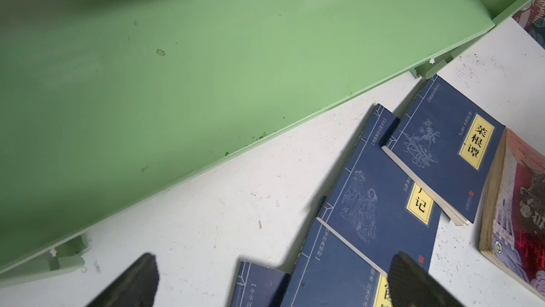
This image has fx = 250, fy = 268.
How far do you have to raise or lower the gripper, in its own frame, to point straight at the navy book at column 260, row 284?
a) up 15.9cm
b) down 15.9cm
b) down 15.9cm
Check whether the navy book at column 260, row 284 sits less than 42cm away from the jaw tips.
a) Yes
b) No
a) Yes
